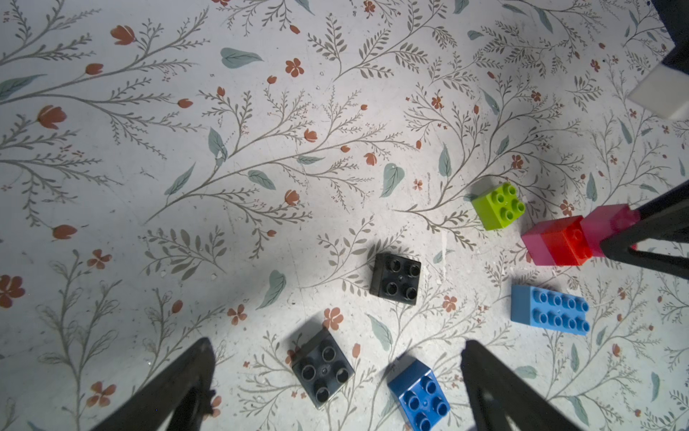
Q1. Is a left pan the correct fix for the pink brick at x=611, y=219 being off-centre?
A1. no

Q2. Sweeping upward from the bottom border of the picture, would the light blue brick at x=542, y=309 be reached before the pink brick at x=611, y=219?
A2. yes

